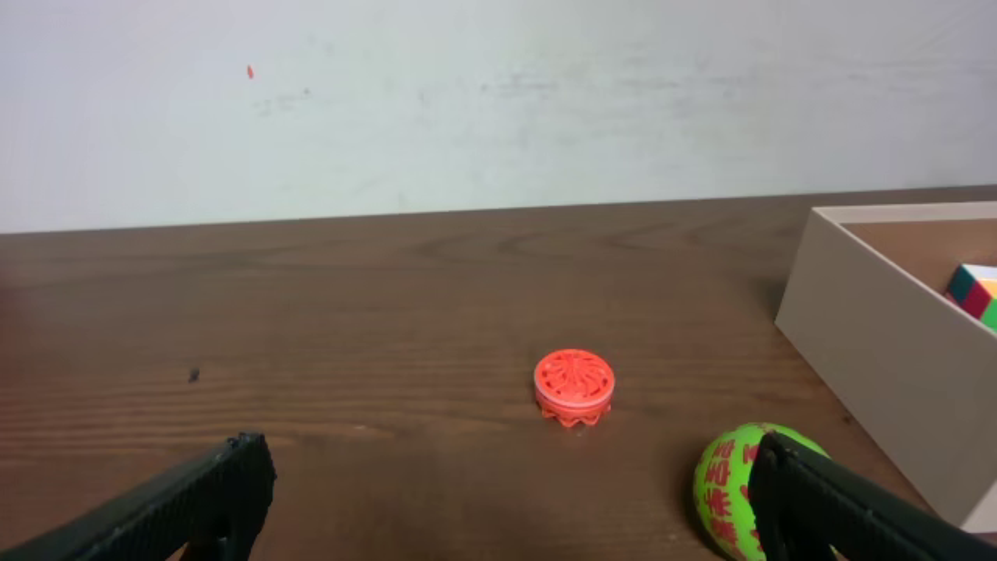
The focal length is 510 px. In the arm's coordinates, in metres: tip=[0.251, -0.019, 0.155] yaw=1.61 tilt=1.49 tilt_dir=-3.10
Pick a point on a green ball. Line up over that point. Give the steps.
Green ball: at (725, 465)
Where the gripper would land: below the picture
Gap right in the picture ≈ 0.102 m
Gap up in the picture ≈ 0.092 m
Picture right, in the arm's axes = (cos(yaw), sin(yaw)) = (cos(1.61), sin(1.61)) = (-0.039, 0.999)
Picture up, in the arm's axes = (-sin(yaw), cos(yaw)) = (-0.999, -0.039)
Move = gap right × picture right + gap up × picture up = 0.102 × (-0.039, 0.999) + 0.092 × (-0.999, -0.039) = (-0.096, 0.098) m
Goal = tip + move = (0.251, -0.019) + (-0.096, 0.098) = (0.155, 0.079) m
Length of the move = √((-0.096)² + 0.098²) = 0.137 m
Lined up already (within 0.02 m)? 0.137 ≥ 0.02, so no
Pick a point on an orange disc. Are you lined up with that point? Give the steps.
Orange disc: at (572, 374)
Where the gripper would land: below the picture
Gap right in the picture ≈ 0.044 m
Gap up in the picture ≈ 0.190 m
Picture right, in the arm's axes = (cos(yaw), sin(yaw)) = (cos(1.61), sin(1.61)) = (-0.039, 0.999)
Picture up, in the arm's axes = (-sin(yaw), cos(yaw)) = (-0.999, -0.039)
Move = gap right × picture right + gap up × picture up = 0.044 × (-0.039, 0.999) + 0.190 × (-0.999, -0.039) = (-0.192, 0.037) m
Goal = tip + move = (0.251, -0.019) + (-0.192, 0.037) = (0.059, 0.018) m
Length of the move = √((-0.192)² + 0.037²) = 0.196 m
Lined up (within 0.02 m)? 0.196 ≥ 0.02, so no
